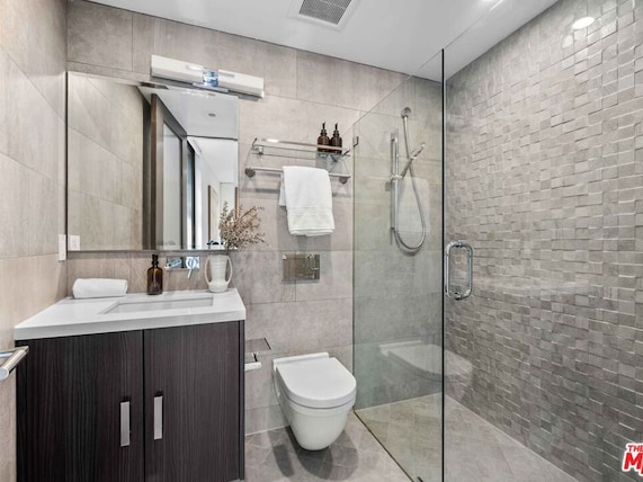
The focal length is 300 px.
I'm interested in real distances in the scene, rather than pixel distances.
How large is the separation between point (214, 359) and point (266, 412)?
0.85 meters

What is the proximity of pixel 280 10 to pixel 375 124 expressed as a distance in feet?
2.65

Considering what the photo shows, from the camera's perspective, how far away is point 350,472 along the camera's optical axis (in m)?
1.54

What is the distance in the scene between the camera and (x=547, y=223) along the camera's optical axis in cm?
139

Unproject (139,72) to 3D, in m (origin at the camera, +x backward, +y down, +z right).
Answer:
(-1.66, -0.94, -1.02)

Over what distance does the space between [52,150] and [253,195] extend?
3.16 feet

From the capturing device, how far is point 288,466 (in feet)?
5.15

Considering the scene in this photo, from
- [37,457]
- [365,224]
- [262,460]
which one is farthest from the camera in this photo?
[365,224]

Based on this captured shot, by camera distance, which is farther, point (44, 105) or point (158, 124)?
point (158, 124)

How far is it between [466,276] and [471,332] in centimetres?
29

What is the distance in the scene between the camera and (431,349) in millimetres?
1490

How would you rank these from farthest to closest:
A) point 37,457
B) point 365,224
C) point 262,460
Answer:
point 365,224 > point 262,460 > point 37,457

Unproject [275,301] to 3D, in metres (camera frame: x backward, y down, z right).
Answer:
(-1.90, 0.38, -0.29)

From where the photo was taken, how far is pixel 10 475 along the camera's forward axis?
100 cm

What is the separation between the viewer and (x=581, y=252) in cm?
124

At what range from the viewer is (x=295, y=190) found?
183 centimetres

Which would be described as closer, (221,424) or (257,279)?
(221,424)

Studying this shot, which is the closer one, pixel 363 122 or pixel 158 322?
pixel 158 322

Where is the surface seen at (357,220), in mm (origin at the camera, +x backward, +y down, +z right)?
(-2091, -144, 247)

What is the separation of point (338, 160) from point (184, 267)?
1202 mm

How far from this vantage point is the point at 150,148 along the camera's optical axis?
64.9 inches

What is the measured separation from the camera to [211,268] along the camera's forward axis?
1.70 m

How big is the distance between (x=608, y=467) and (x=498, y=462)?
419 millimetres
